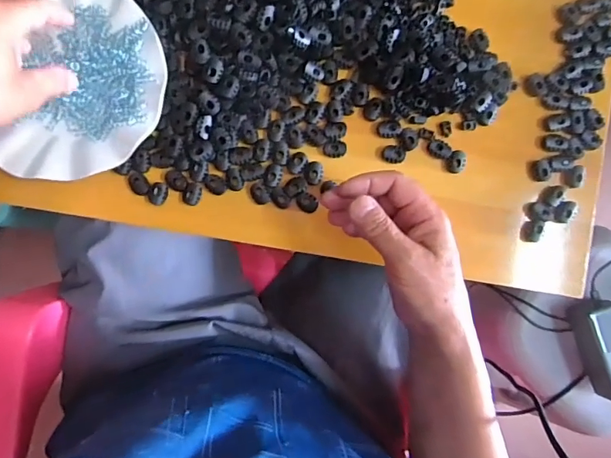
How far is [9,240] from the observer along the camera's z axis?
899 millimetres

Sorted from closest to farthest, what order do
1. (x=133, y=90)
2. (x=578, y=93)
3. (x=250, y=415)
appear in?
(x=250, y=415) < (x=133, y=90) < (x=578, y=93)

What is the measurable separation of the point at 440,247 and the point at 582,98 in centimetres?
24.4

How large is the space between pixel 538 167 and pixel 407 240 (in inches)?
7.93

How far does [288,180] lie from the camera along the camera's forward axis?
432 millimetres

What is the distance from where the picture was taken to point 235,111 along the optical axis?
1.378 feet

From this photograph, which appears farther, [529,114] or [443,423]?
[529,114]

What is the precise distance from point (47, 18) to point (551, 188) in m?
0.461

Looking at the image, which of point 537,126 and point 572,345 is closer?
point 537,126

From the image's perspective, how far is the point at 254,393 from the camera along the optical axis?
39.1 cm

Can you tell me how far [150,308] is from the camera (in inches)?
18.84

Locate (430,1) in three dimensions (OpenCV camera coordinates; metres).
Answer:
(0.120, -0.219, 0.441)

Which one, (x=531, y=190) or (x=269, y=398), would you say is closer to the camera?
(x=269, y=398)

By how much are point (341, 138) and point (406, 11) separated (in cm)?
13.5

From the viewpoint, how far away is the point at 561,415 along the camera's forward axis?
680mm

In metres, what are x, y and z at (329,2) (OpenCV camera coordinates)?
(0.022, -0.211, 0.424)

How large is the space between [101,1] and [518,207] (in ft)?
1.450

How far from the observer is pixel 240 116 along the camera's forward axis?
0.422 metres

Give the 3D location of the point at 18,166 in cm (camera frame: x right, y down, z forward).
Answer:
(-25.9, -5.7, 40.1)

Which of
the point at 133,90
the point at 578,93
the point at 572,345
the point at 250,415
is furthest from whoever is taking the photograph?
the point at 572,345

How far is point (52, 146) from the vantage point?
0.415m

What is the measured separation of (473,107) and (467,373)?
0.803ft

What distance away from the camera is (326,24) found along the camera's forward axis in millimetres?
425
